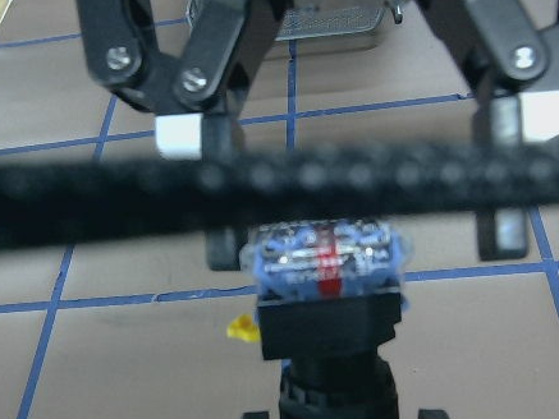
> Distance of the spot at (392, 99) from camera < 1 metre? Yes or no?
yes
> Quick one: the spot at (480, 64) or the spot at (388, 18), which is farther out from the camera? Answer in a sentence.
Looking at the spot at (388, 18) and the spot at (480, 64), the one further back is the spot at (388, 18).
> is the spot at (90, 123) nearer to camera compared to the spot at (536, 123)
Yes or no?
no
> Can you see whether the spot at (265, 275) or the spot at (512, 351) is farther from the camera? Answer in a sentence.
Out of the spot at (265, 275) and the spot at (512, 351), the one further from the camera is the spot at (512, 351).
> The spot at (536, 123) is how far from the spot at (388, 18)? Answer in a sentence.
Measured point to point, the spot at (388, 18) and the spot at (536, 123) are 0.707 metres apart.
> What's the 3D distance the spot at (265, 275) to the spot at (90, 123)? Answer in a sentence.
The direct distance between the spot at (265, 275) and the spot at (90, 123) works out to 0.695 metres.
